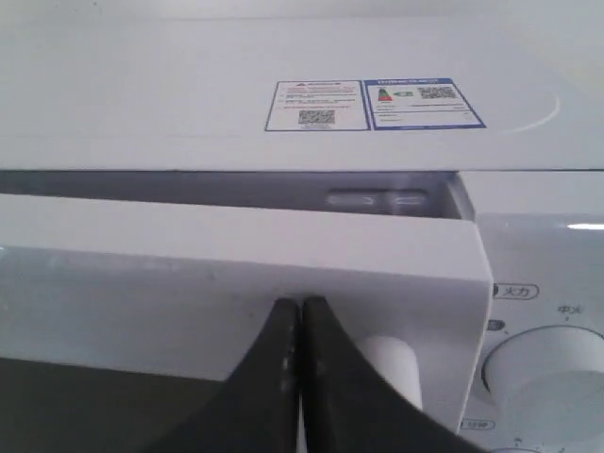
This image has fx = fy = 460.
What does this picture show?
It shows a dark gripper in front of a white appliance-like unit with a long white front panel, rounded knobs and printed labels on top.
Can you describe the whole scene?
A white unit that looks like a kitchen appliance fills most of the view, with two printed labels bearing QR codes on its upper surface. A long white panel sits in front of a dark gap, and a rounded white knob with Chinese markings near it is on the right. The dark fingers of a gripper reach up from the bottom of the picture, next to another rounded white piece.
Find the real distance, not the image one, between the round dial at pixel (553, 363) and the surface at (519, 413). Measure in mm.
25
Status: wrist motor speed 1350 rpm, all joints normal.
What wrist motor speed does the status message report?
The reported wrist motor speed is 1350 rpm.
